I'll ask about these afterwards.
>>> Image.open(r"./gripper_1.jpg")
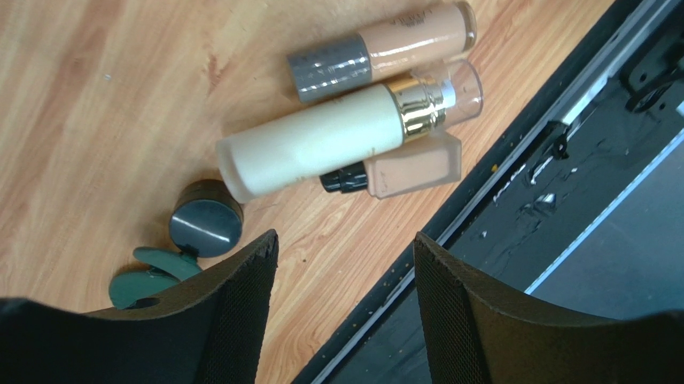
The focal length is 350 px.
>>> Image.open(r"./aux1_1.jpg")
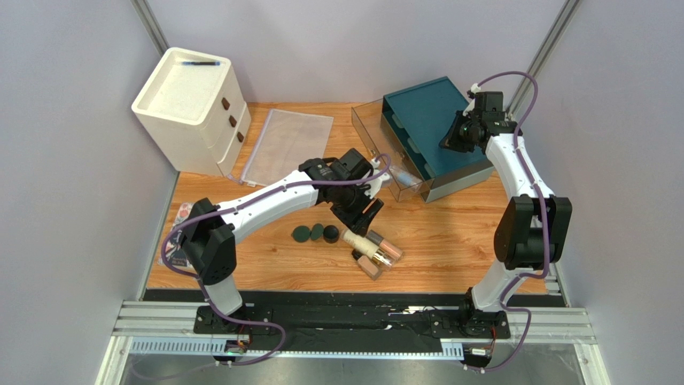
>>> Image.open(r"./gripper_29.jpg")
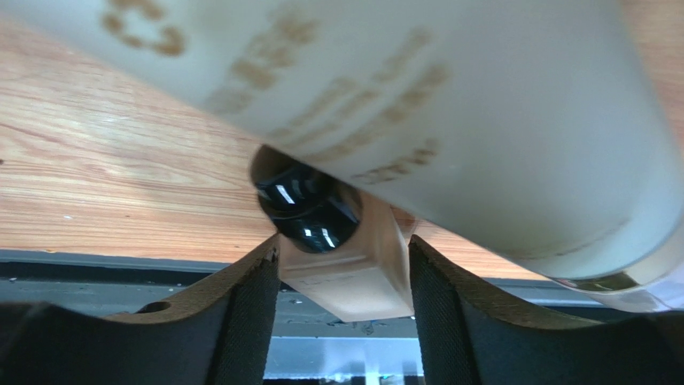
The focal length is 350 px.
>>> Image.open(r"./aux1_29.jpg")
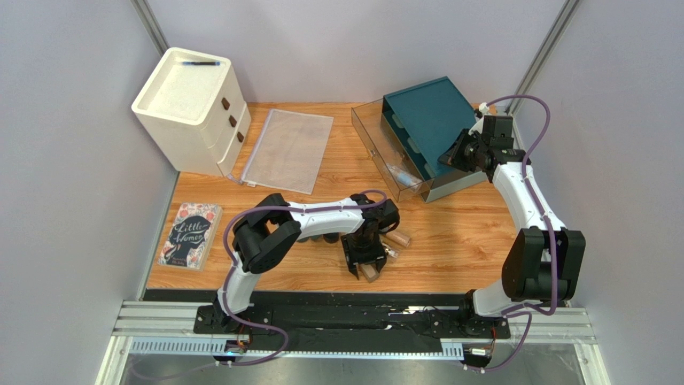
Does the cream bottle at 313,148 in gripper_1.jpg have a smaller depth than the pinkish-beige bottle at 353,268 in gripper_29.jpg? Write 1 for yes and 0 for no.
0
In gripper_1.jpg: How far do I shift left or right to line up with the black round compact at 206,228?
Left by 9.0 centimetres.
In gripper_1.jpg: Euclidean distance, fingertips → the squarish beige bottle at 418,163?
11.0 centimetres.
